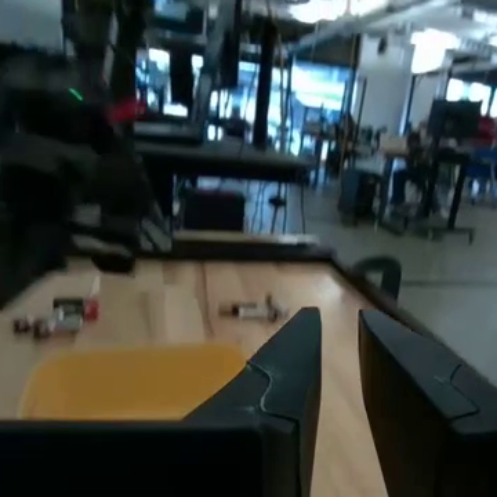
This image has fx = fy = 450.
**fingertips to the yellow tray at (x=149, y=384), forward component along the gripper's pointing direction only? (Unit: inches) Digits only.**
8.4

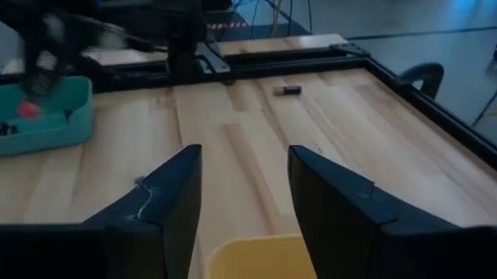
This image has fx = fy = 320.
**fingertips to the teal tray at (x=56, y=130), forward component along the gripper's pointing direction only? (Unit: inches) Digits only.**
11.3

